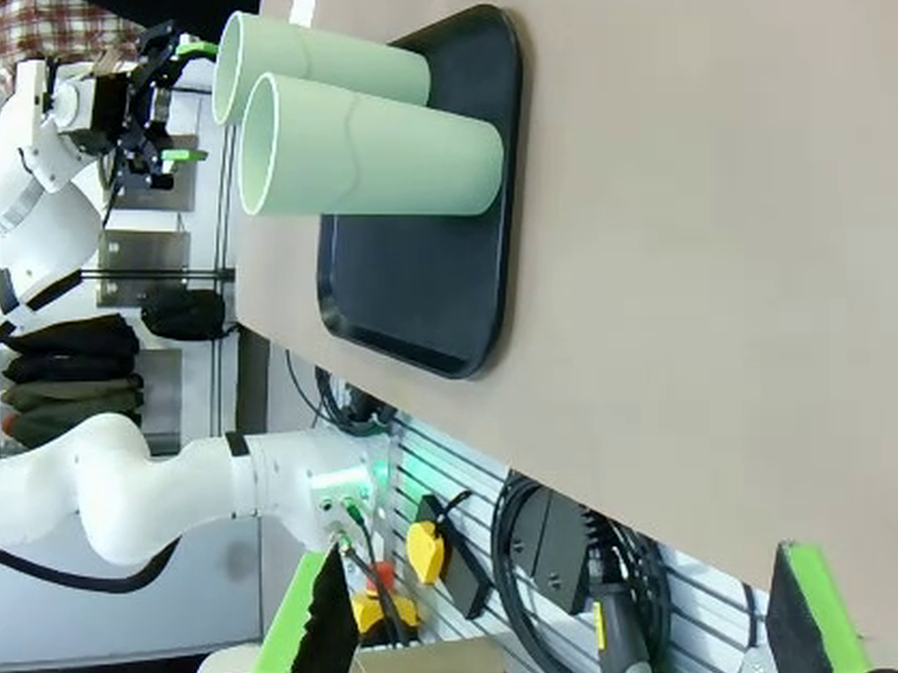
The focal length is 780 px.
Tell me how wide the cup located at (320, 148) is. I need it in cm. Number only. 7.2
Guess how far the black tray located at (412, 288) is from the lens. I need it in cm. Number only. 61.4
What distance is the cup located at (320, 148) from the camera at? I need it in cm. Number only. 41.8
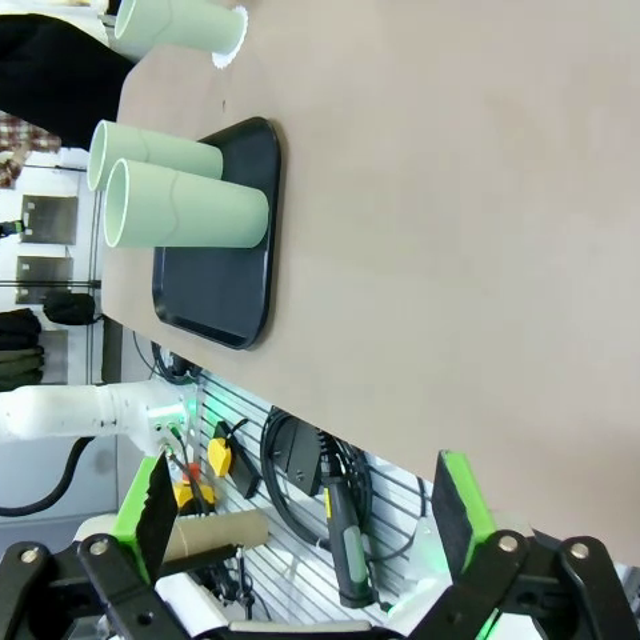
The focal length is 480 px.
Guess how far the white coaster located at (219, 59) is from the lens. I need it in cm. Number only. 60.5
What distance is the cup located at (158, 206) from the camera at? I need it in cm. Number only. 42.1
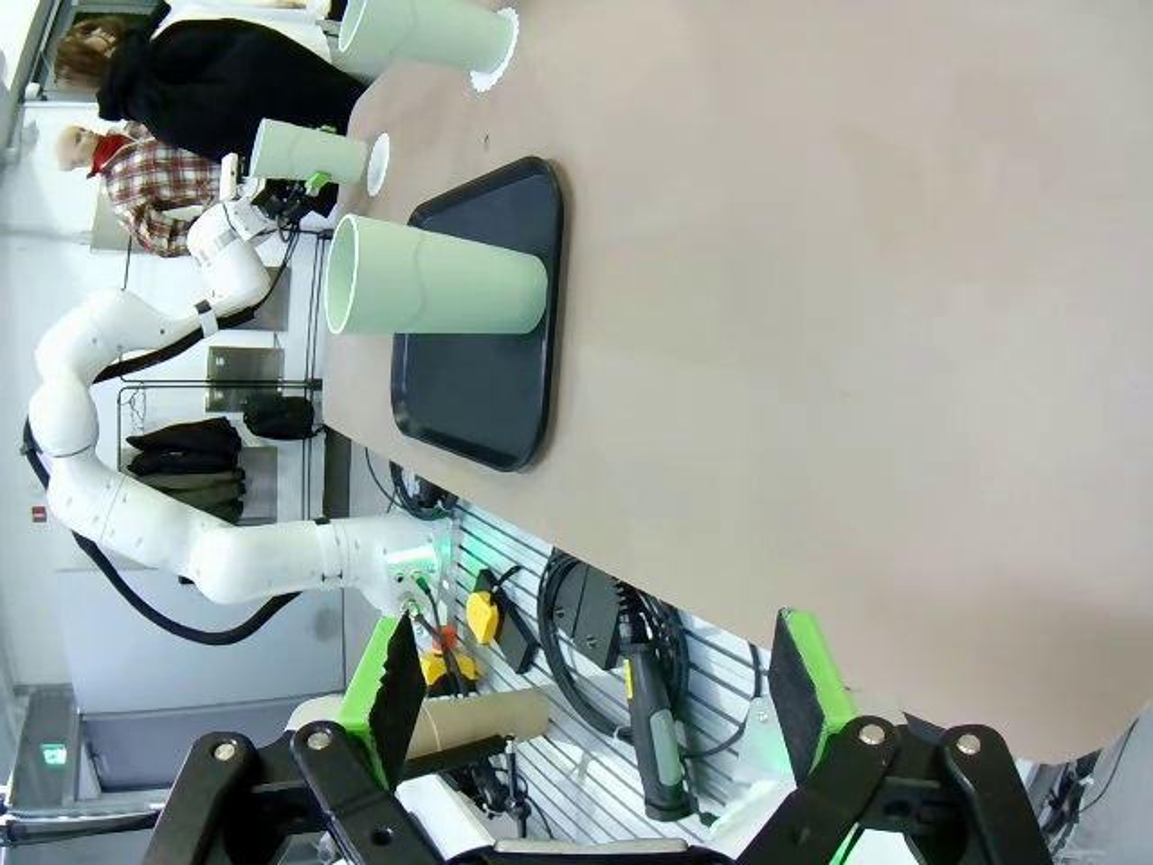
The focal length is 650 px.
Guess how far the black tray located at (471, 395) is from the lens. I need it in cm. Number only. 61.4
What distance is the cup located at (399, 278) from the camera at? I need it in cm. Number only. 42.1
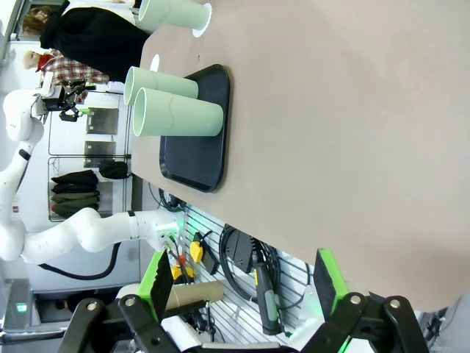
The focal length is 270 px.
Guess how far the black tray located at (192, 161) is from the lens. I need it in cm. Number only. 61.4
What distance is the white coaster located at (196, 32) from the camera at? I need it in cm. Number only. 60.3
